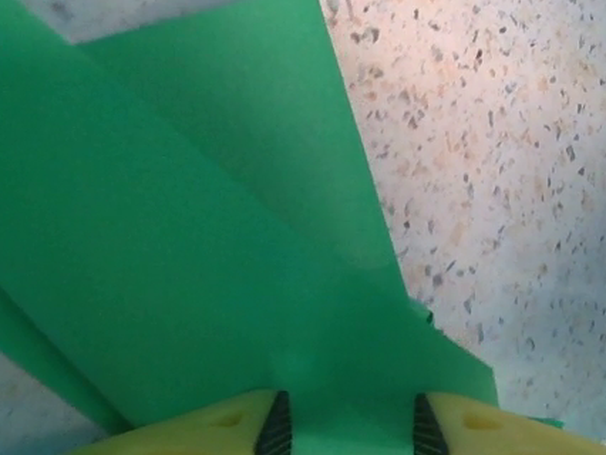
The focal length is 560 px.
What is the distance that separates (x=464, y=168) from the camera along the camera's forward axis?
0.12 meters

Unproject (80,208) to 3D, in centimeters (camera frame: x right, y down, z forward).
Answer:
(-3.0, -0.3, 7.6)

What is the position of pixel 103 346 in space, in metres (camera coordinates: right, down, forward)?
(-0.028, 0.017, 0.080)

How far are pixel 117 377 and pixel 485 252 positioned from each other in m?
0.08

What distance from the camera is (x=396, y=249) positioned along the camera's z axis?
0.362ft

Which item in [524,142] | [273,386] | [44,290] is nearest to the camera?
[44,290]

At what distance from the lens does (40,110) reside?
72 mm

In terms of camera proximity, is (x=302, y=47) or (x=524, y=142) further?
(x=524, y=142)

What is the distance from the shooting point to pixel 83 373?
7.9 cm

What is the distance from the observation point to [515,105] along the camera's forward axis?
128 mm

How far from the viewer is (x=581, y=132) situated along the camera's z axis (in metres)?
0.14

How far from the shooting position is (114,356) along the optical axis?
0.265 ft

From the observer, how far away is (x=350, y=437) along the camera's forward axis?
105mm

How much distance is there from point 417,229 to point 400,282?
1.2 cm

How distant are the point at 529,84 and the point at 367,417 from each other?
0.09 meters

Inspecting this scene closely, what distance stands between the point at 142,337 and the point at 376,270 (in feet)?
0.15

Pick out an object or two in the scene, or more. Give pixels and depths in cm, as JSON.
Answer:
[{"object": "table", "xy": [601, 159], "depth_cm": 15.3}, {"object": "paper", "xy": [174, 245], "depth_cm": 8.4}]

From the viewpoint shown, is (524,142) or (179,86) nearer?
(179,86)
